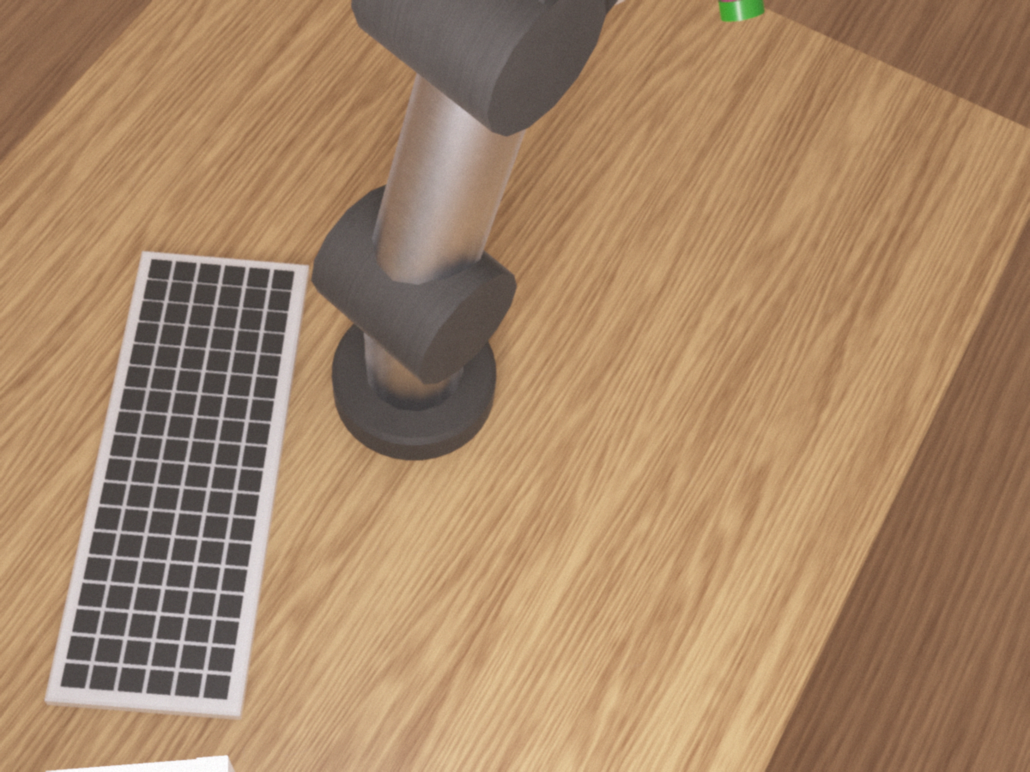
Edge to edge, how wide is the keyboard? Round it.

roughly 5 in

Along the viewing direction, how far away is the keyboard? Round it.

roughly 41 in

